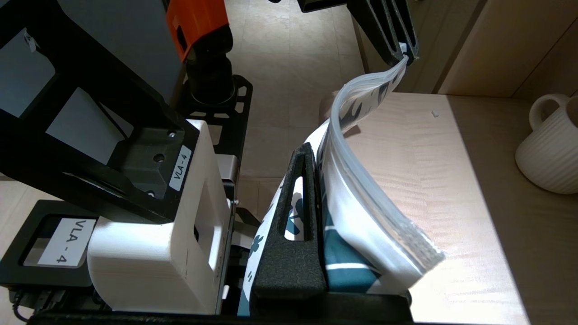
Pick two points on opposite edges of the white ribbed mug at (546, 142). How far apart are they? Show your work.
Physical span ≈ 12.8 cm
Edge pixels: (546, 95), (546, 189)
Apparent span = 189 - 95 = 94 px
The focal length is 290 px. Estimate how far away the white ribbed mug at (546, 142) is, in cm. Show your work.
Distance from the camera = focal length × physical span / apparent span = 290 × 12.8 / 94 = 39.5 cm
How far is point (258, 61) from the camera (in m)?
1.767
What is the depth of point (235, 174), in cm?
51.1
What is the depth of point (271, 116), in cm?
149.8
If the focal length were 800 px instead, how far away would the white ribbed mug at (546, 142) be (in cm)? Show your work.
Distance from the camera = focal length × physical span / apparent span = 800 × 12.8 / 94 = 108.9 cm
